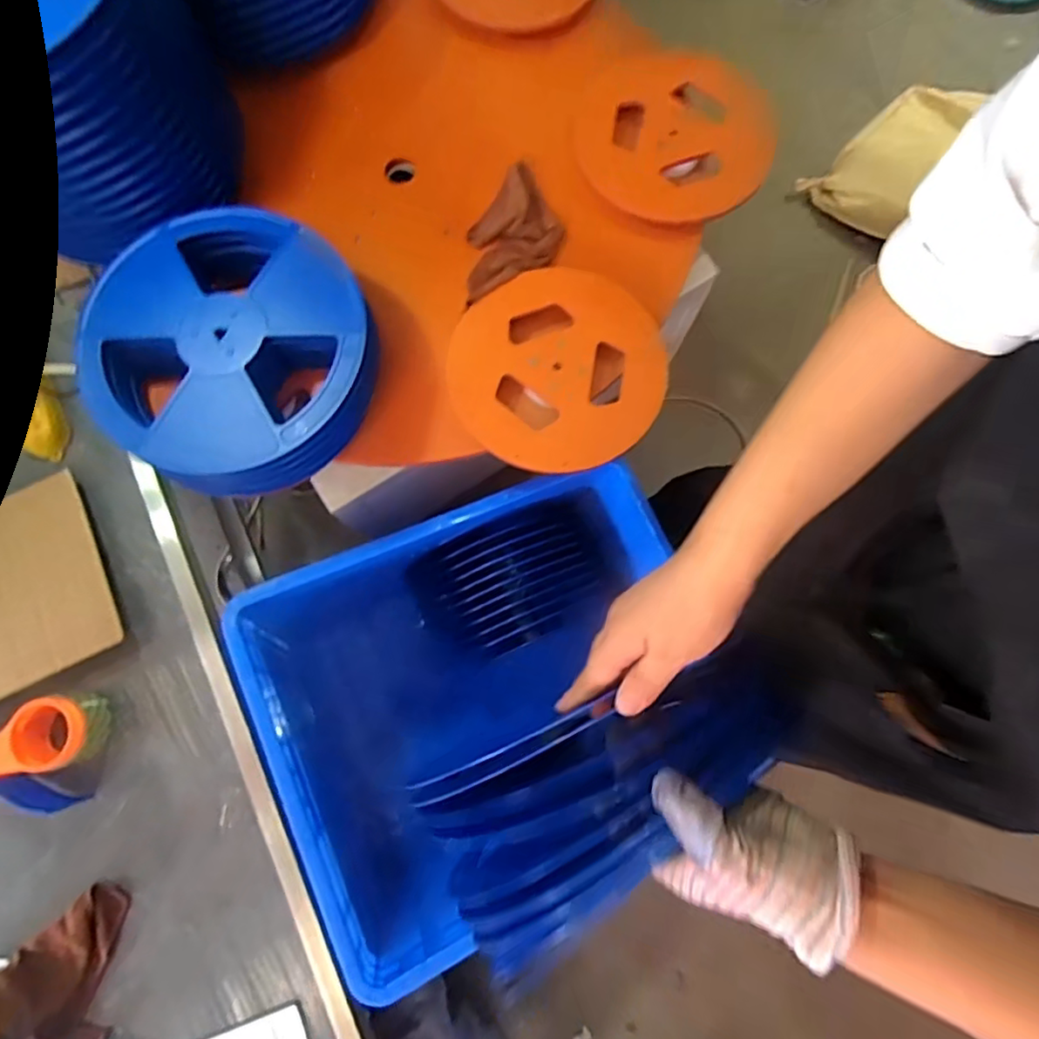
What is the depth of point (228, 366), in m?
0.674
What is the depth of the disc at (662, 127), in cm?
83.7
